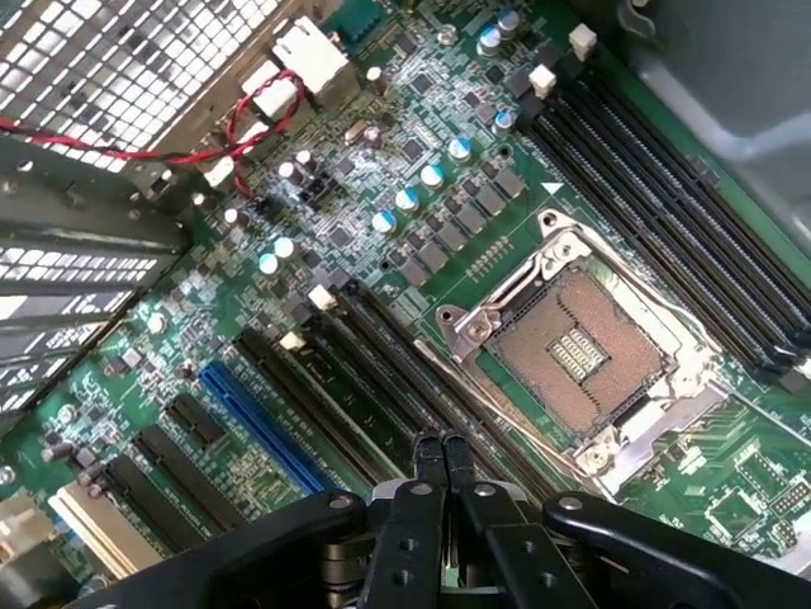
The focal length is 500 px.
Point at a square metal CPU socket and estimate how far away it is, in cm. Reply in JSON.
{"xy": [570, 345], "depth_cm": 20.1}
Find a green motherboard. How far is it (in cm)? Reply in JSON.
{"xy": [725, 478], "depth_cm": 20.0}
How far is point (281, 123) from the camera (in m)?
0.19
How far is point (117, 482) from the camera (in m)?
0.21
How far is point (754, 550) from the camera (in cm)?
20.0
